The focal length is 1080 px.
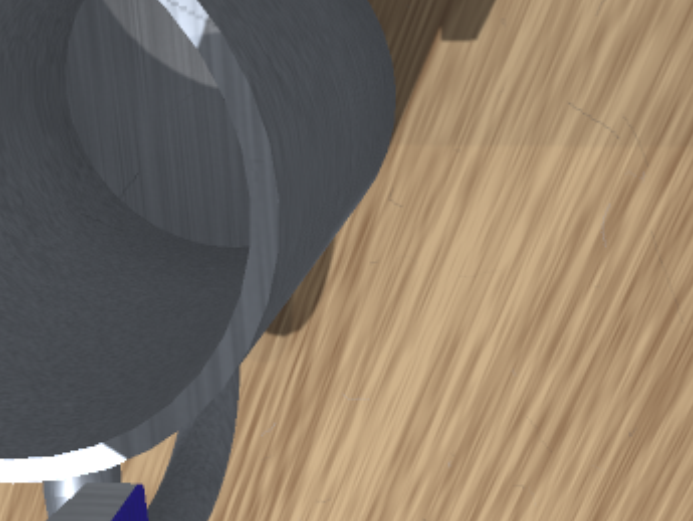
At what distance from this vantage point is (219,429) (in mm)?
198

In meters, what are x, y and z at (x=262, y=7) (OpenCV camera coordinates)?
(-0.010, -0.030, 0.133)

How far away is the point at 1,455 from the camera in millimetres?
129

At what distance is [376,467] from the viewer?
9.22 inches

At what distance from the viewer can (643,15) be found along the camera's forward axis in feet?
0.660

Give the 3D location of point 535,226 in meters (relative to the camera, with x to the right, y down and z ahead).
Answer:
(0.038, -0.007, 0.215)

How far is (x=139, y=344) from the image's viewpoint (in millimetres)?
165

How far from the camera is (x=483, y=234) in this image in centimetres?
21.7

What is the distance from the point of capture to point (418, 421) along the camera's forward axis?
0.230m

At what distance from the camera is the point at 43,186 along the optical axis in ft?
0.660

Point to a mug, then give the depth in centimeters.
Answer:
(13,161), 19.5 centimeters
